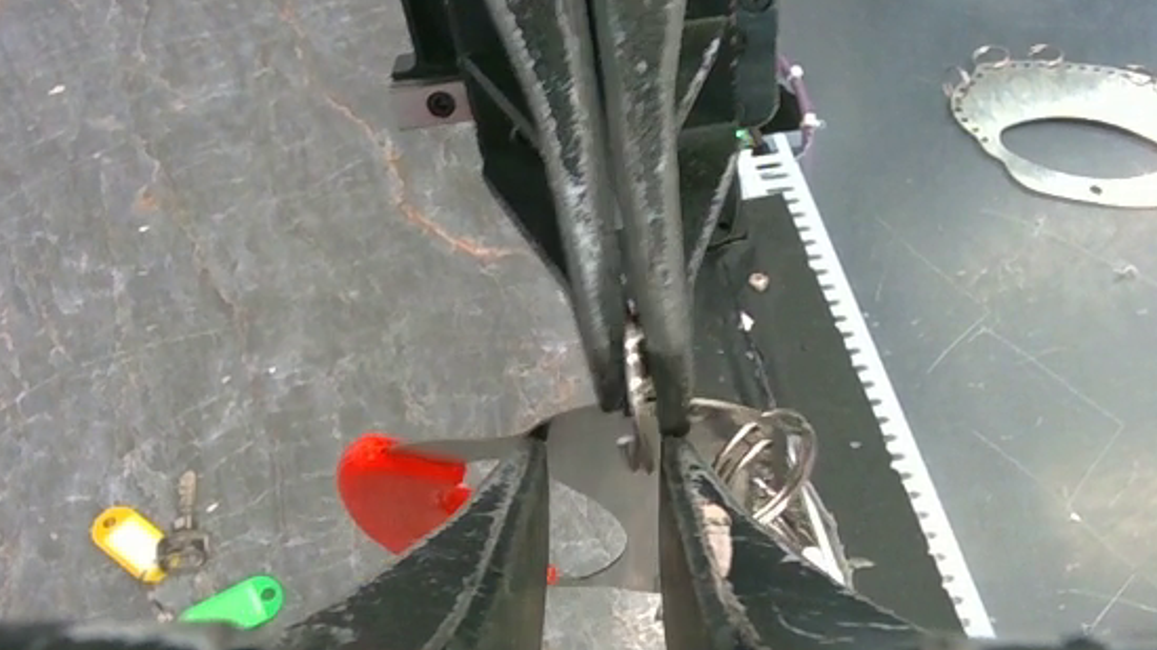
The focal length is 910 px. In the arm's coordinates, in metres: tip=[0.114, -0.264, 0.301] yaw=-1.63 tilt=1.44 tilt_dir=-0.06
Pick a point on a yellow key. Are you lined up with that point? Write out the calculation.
Yellow key: pixel (123, 531)
Going straight down, the gripper lands at: (599, 457)
Error right in the image ≈ -0.234 m
Error up in the image ≈ 0.092 m, ignoring height (the point only appears below the landing spot because of the viewpoint)
Image right, in the arm's axes = (cos(yaw), sin(yaw)) = (cos(-1.63), sin(-1.63)) = (-0.059, -0.998)
Image up, in the arm's axes = (-sin(yaw), cos(yaw)) = (0.998, -0.059)
Move = error right · image right + error up · image up = -0.234 · (-0.059, -0.998) + 0.092 · (0.998, -0.059) = (0.106, 0.228) m
Target = tip + move = (0.114, -0.264) + (0.106, 0.228) = (0.220, -0.036) m
Length of the move = √(0.106² + 0.228²) = 0.251 m
Lined up (within 0.02 m)? 0.251 ≥ 0.02, so no
